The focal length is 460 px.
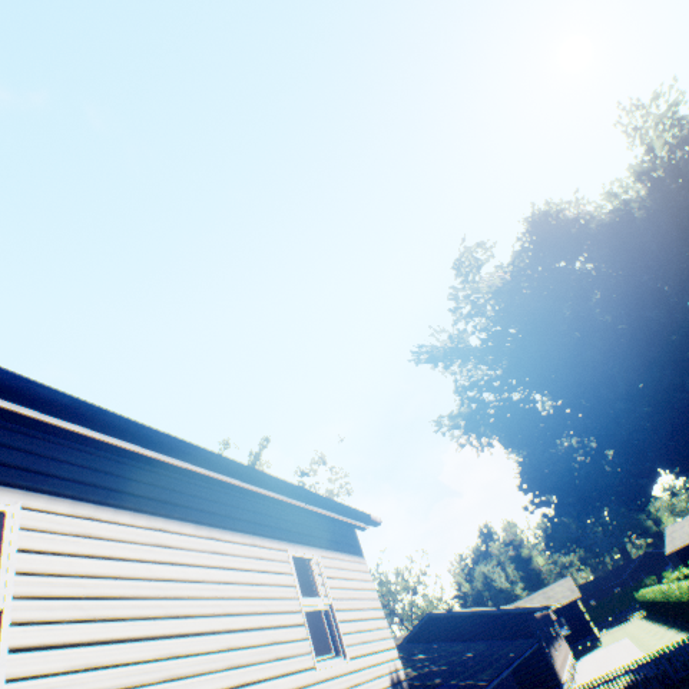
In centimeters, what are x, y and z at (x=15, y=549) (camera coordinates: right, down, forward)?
(-241, 151, 356)

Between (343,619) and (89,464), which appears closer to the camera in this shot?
(89,464)

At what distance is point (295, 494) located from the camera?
7289 millimetres

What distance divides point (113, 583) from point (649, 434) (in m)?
30.8

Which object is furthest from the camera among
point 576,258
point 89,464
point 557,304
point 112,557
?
point 557,304

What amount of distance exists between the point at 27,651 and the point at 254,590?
283 centimetres

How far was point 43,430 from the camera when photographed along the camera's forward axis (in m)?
4.29

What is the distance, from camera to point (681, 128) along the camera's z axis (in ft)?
82.0

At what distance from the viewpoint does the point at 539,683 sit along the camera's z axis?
78.6ft

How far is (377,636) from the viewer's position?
316 inches

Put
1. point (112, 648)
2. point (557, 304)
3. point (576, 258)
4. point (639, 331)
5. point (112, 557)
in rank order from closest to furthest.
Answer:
point (112, 648), point (112, 557), point (639, 331), point (576, 258), point (557, 304)

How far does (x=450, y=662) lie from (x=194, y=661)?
28.4 feet

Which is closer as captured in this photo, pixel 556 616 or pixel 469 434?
pixel 469 434

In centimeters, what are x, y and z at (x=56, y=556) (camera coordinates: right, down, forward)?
(-227, 169, 382)

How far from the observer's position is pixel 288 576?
259 inches

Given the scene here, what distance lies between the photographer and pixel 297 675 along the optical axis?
561 centimetres

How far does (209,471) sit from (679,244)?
30273mm

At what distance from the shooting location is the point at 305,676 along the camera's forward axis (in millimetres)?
5736

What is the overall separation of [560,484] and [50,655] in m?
33.1

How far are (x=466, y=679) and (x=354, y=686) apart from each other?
2706 millimetres

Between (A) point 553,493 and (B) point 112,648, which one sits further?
(A) point 553,493

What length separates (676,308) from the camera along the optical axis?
1050 inches

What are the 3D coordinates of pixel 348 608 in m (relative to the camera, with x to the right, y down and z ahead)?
(0.10, 4.36, 7.65)
